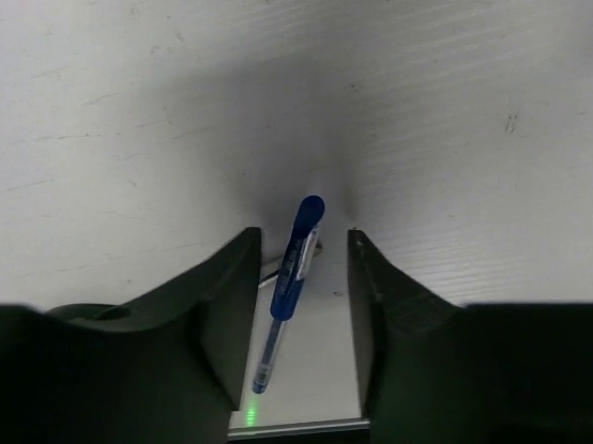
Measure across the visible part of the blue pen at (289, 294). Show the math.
True size ≈ 1.0 cm
Opposite edges: (273, 290), (299, 298)
Size in the image = √((299 - 273)² + (298 - 290)²) = 27 px
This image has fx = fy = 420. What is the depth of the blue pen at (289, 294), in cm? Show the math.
Depth = focal length · true size / size in the image = 420 · 1.0 / 27 = 15.6 cm
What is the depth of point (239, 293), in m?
0.110
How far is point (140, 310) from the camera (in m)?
0.075
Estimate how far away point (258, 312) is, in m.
0.193
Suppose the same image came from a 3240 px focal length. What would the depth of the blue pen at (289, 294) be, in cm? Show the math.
Depth = focal length · true size / size in the image = 3240 · 1.0 / 27 = 120.0 cm
